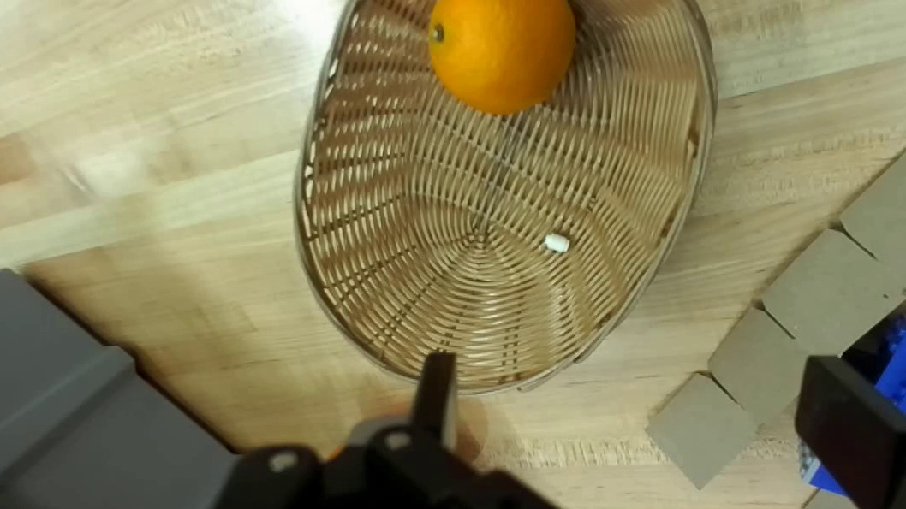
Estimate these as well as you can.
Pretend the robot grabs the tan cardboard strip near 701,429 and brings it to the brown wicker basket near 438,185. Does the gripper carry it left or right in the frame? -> Left.
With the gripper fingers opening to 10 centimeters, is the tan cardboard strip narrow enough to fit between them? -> Yep.
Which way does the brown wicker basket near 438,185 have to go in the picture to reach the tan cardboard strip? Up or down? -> Down.
